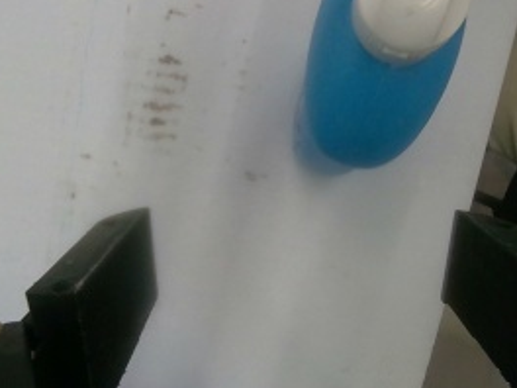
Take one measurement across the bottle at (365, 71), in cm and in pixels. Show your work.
Real size ≈ 4.9 cm
Edge pixels: (307, 61), (446, 87)
Apparent size = sqrt((446 - 307)^2 + (87 - 61)^2) = 141 px
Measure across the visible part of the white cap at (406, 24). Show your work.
Real size ≈ 3.1 cm
Edge pixels: (353, 24), (461, 24)
Apparent size = 461 - 353 = 108 px
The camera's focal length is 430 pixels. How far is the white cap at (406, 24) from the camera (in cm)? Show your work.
Distance from the camera = focal length * real size / apparent size = 430 * 3.1 / 108 = 12.3 cm
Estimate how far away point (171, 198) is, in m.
0.320
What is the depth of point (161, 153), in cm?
31.7
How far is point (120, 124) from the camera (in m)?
0.316
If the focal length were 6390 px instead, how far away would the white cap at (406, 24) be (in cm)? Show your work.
Distance from the camera = focal length * real size / apparent size = 6390 * 3.1 / 108 = 183.4 cm
